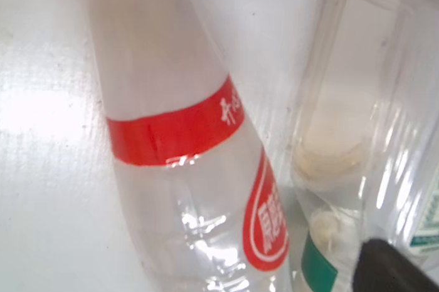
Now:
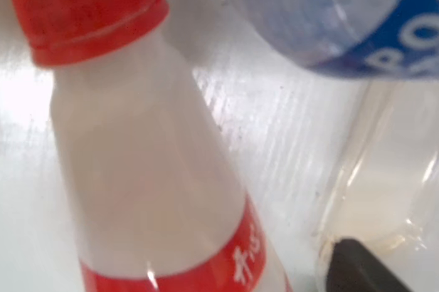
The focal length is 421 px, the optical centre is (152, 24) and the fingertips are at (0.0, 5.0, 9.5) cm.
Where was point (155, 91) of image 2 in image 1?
out of view
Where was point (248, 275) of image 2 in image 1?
[232, 119]
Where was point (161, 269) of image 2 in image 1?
[165, 108]
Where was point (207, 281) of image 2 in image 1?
[201, 117]
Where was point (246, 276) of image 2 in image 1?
[230, 119]
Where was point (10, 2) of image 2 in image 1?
out of view
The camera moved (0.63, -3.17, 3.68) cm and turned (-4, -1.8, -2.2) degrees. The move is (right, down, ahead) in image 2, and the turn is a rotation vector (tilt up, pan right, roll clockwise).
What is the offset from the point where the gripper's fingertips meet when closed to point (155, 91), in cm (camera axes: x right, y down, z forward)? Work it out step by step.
Same point in image 1: out of view, so can't triangulate
Depth: about 8.4 cm
Right of the camera = (x - centre x) * depth / focal length = (155 - 152) * 8.4 / 421 = 0.1 cm
Down from the camera = (y - centre y) * depth / focal length = (91 - 24) * 8.4 / 421 = 1.3 cm
From the fingertips = (right, down, depth) - fingertips = (0.1, 1.3, 8.4) - (0.0, 5.0, 9.5) = (0.1, -3.7, -1.1) cm
If I closed now, would that point be between the fingertips? no
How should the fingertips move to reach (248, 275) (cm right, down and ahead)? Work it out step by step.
Same point in image 1: (232, 119)
Lens distortion: small
Without the rotation = (232, 119) rotated by (4, 1.8, 2.2) degrees = (241, 92)
Disparity in y = 92 - 275 = -183 px
Pixels from centre = 92 - 24 = 68 px
Depth = (focal length * move down - pixels from centre * move ahead) / disparity = (421 * (-3.17) - 68 * 3.68) / (-183) = (-1334.57 - 250.24) / (-183) = -1584.81 / (-183) = 8.7 cm
Right of the camera: about 2.0 cm
Down from the camera: about 4.8 cm
From the fingertips = (right, down, depth) - fingertips = (2.0, 4.8, 8.7) - (0.0, 5.0, 9.5) = (2.0, -0.2, -0.8) cm
If I closed now, would that point be between the fingertips? yes
